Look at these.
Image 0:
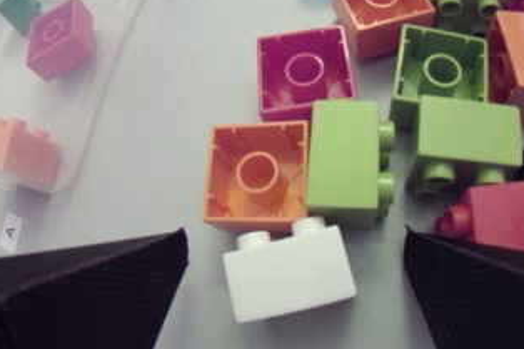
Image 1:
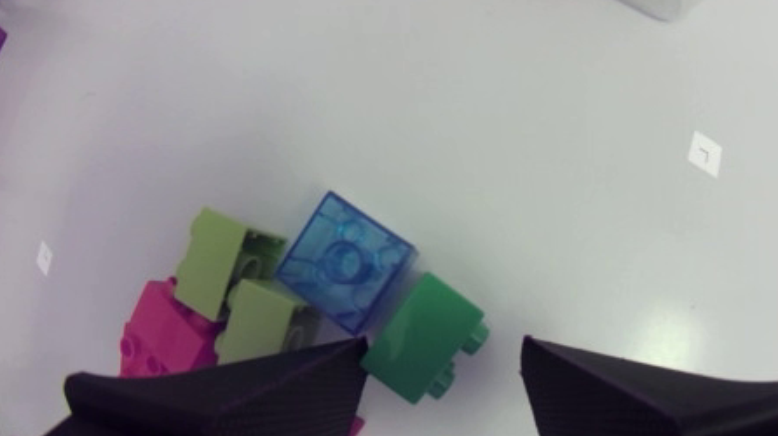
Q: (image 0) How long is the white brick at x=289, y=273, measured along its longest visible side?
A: 32 mm
